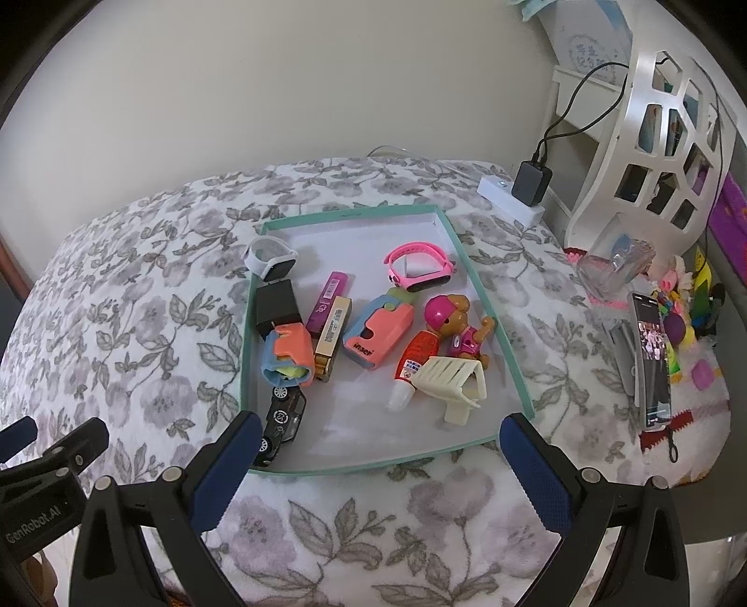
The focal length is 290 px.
What's the pink watch located at (439,277)'s width? Roughly is fine. Don't use digits.
Answer:
Six centimetres
How far from the white watch located at (271,262) is the pink watch located at (439,277)? Roughly is fine. Don't use digits.
Answer:
Seventeen centimetres
